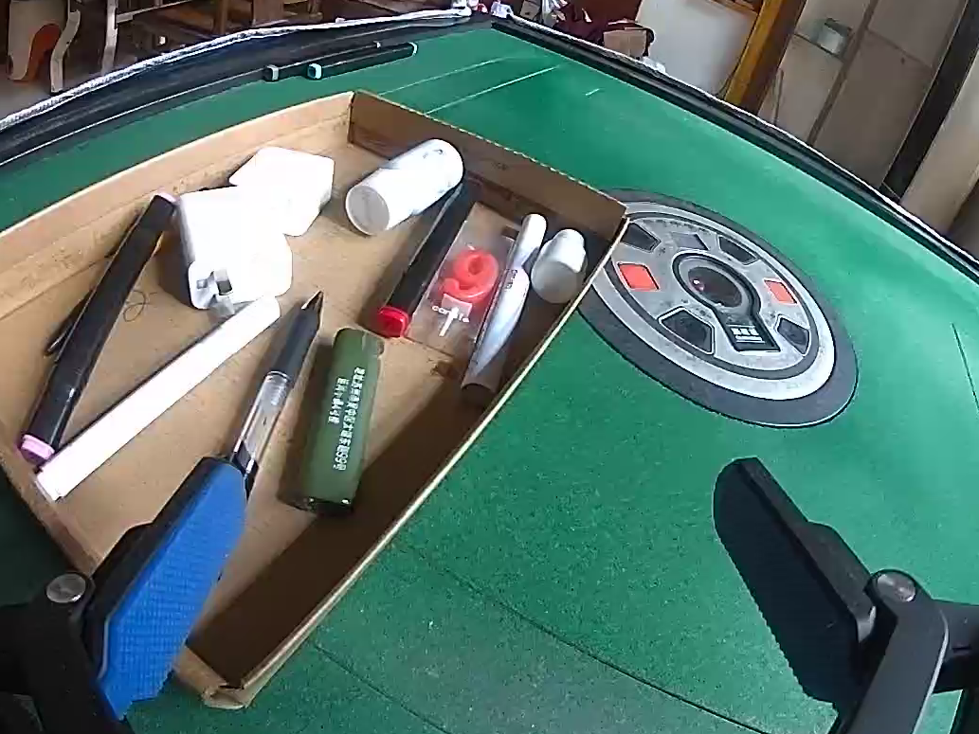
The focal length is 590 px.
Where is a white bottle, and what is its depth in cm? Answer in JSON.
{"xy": [404, 196], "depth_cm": 29.5}
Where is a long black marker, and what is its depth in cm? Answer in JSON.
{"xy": [100, 324], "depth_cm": 19.4}
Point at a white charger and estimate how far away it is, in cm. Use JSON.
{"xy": [233, 248], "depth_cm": 23.1}
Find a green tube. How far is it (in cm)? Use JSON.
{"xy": [342, 423], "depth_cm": 19.7}
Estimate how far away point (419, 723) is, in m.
0.136
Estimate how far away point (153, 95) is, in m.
0.380
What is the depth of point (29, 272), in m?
0.206
